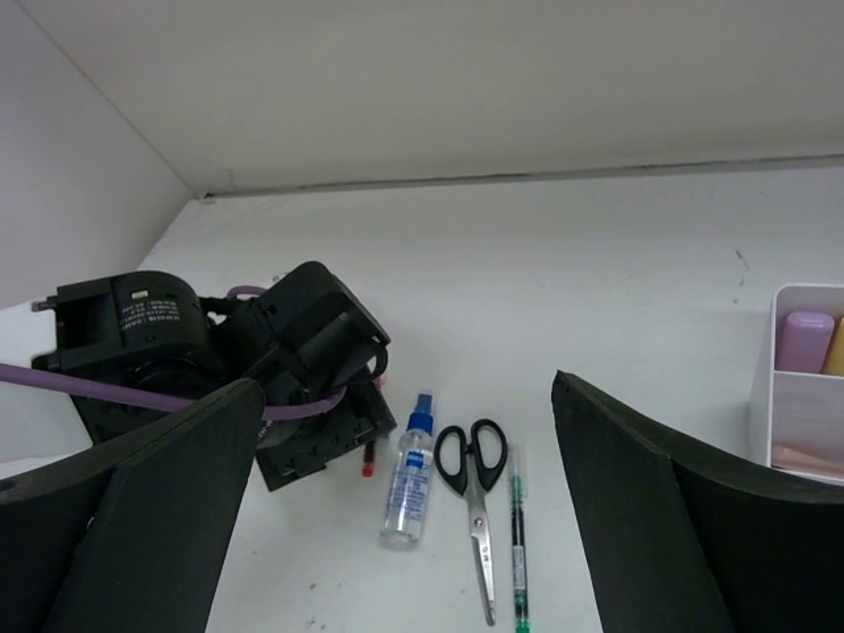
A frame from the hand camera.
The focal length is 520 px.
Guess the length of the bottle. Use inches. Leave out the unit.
5.2
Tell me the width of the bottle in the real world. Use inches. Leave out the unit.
1.2
